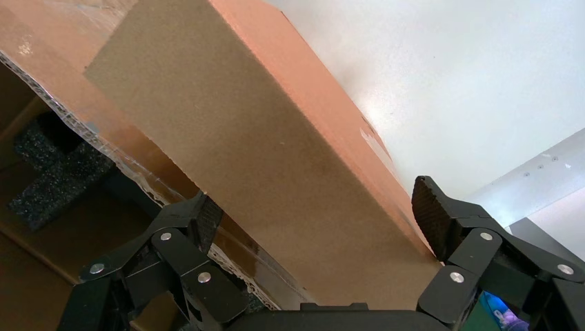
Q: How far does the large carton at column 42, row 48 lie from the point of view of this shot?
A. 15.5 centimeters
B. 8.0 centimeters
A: A
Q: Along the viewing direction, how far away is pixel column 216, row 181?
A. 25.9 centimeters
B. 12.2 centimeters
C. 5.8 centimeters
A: B
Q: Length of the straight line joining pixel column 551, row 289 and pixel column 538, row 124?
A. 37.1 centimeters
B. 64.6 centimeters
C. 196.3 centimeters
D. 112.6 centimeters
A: A
